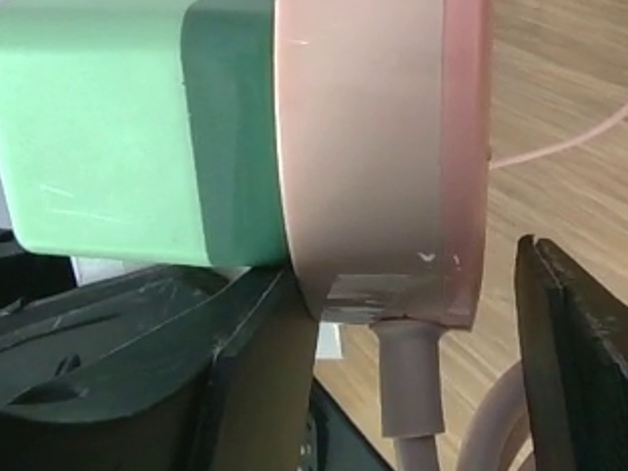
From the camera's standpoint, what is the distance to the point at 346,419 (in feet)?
1.756

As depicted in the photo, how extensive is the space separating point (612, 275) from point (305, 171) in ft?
0.644

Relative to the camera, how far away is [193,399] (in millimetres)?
84

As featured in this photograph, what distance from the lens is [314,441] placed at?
0.573 m

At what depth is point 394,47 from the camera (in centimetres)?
10.3

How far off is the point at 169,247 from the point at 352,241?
1.19 inches

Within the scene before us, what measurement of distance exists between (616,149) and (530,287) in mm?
155

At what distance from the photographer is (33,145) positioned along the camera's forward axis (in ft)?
0.405

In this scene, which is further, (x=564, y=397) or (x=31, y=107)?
(x=31, y=107)

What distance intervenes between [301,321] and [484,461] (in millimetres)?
37

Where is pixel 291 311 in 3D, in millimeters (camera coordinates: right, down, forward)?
(-3, 11, 120)

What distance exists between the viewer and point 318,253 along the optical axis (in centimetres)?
11.8

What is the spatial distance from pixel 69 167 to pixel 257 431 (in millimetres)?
51

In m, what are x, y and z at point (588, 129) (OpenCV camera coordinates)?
(0.096, -0.037, 0.264)

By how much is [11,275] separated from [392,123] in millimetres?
146

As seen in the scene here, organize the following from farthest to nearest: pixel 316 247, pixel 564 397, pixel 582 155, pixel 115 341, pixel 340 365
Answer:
pixel 340 365
pixel 582 155
pixel 115 341
pixel 316 247
pixel 564 397

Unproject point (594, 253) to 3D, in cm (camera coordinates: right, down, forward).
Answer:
(10.3, 0.7, 27.8)

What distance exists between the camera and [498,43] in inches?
11.69

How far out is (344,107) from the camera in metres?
0.106

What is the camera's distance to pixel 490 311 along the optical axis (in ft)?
1.146

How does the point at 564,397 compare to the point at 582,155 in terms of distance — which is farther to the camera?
the point at 582,155

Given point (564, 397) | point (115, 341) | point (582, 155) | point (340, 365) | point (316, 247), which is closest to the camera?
point (564, 397)

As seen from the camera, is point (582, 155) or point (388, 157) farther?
point (582, 155)
